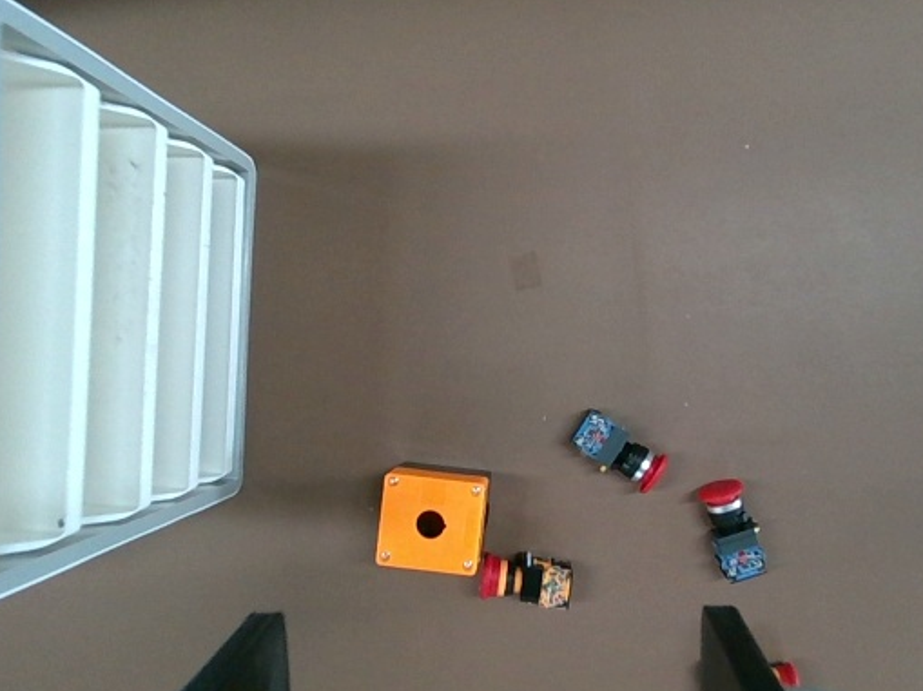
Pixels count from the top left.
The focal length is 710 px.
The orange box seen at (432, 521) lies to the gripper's left.
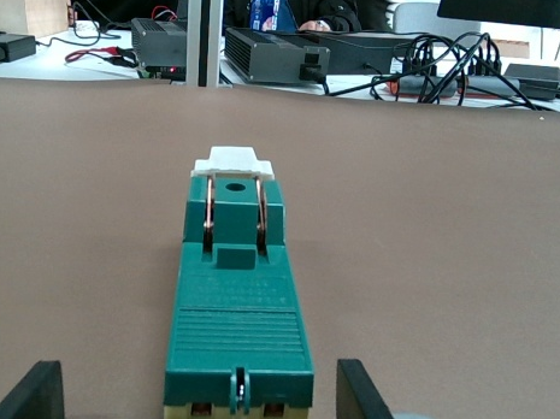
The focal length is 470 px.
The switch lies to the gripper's right.
